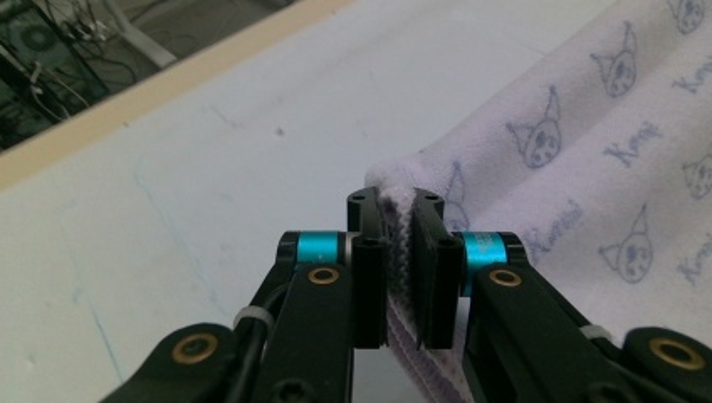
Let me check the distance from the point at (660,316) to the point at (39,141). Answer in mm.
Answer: 429
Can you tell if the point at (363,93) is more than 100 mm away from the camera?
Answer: yes
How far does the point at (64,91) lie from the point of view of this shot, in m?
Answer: 1.263
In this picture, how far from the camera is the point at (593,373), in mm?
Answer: 49
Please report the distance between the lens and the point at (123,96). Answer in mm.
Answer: 324
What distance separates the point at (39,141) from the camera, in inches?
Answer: 11.9
